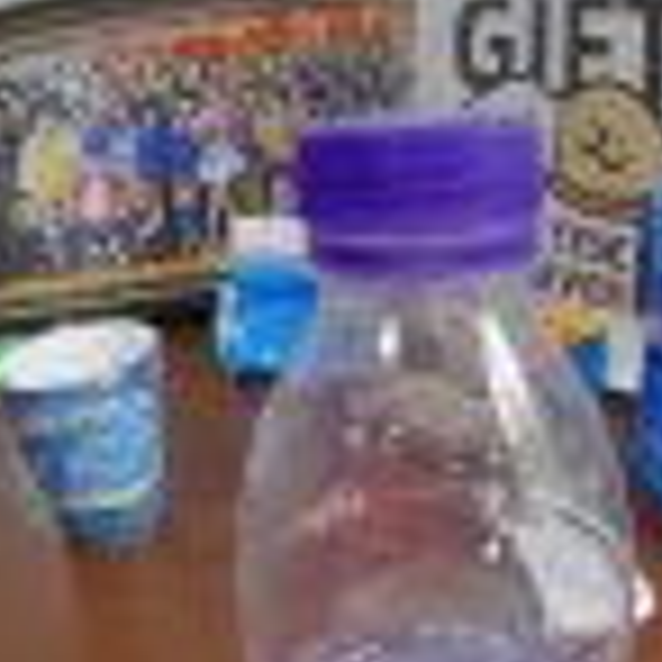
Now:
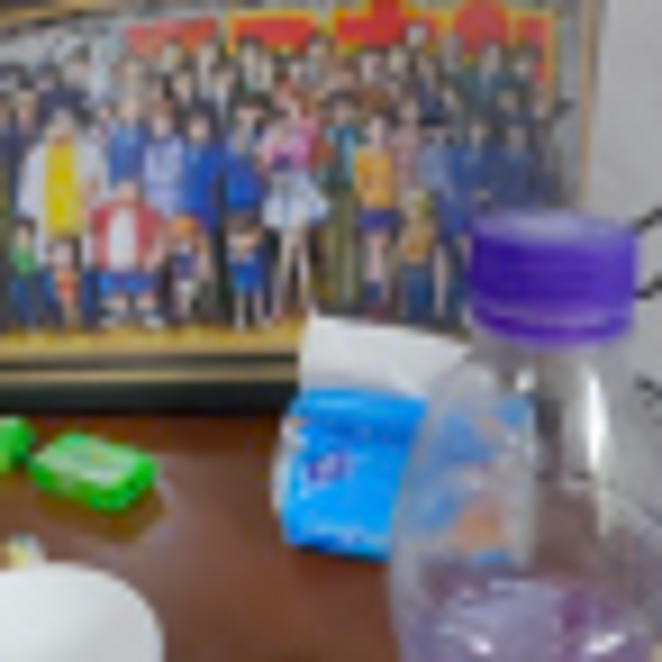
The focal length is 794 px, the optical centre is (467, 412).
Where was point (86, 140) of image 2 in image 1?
[66, 130]
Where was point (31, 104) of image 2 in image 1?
[23, 108]
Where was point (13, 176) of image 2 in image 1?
[11, 162]
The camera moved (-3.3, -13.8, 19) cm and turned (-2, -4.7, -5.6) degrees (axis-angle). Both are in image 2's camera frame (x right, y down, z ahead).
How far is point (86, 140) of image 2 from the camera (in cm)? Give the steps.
In image 1: (66, 130)
Lens distortion: too large to triangulate
Depth ≈ 49.5 cm
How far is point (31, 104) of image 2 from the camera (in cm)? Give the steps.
In image 1: (23, 108)
Lens distortion: too large to triangulate
Depth ≈ 48.3 cm
